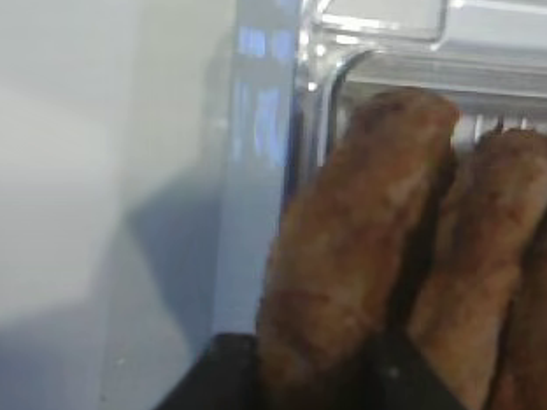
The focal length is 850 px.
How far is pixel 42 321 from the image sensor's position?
0.18 metres

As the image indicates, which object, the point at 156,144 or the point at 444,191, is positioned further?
the point at 156,144

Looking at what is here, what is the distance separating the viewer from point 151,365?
0.18 m

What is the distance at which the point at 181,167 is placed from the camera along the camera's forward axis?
0.580 ft

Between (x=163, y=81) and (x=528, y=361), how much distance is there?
90mm

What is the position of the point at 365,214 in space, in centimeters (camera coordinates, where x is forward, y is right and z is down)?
(11.5, 1.2, 0.1)

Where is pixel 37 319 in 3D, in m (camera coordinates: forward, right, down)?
(0.177, -0.048, 0.024)

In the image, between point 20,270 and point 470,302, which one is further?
point 20,270

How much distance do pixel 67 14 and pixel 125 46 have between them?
0.01 meters

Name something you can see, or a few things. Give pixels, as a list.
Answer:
- clear plastic tub (381, 4)

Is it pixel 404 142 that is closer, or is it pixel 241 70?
pixel 404 142

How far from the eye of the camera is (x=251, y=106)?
17.7 cm

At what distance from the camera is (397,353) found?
0.11m

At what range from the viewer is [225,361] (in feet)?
0.35

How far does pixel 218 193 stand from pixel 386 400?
0.296ft

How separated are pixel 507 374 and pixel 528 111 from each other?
0.08 m

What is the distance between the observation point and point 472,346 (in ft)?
0.41

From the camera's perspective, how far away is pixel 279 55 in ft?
0.57
